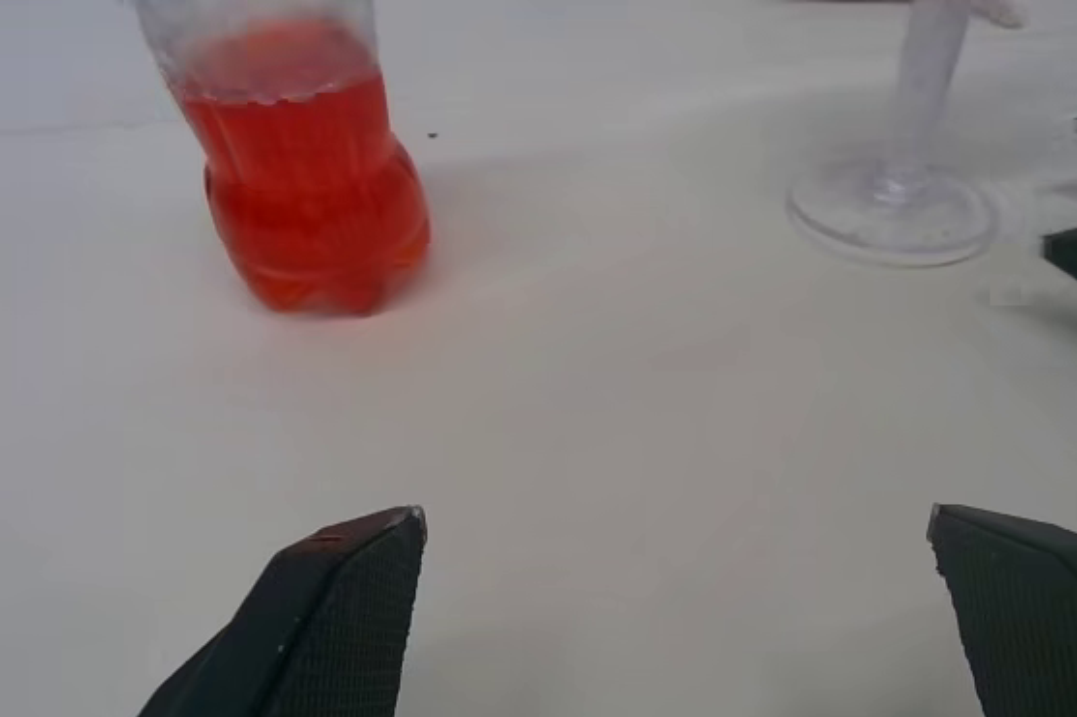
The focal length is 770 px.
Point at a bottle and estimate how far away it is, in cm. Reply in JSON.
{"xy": [316, 198], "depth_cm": 19.4}
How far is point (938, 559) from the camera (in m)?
0.103
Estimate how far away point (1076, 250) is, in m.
0.203
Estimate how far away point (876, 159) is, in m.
0.279
